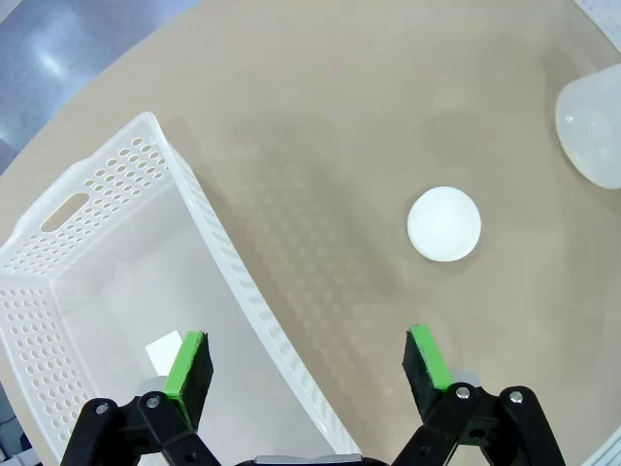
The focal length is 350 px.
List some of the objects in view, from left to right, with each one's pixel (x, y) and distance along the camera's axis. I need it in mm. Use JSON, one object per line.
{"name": "white plastic basket", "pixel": [126, 249], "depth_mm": 268}
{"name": "white paper piece", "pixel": [162, 352], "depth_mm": 255}
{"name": "white round lid", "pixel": [444, 225], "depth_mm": 237}
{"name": "white plastic cup", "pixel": [588, 109], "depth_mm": 234}

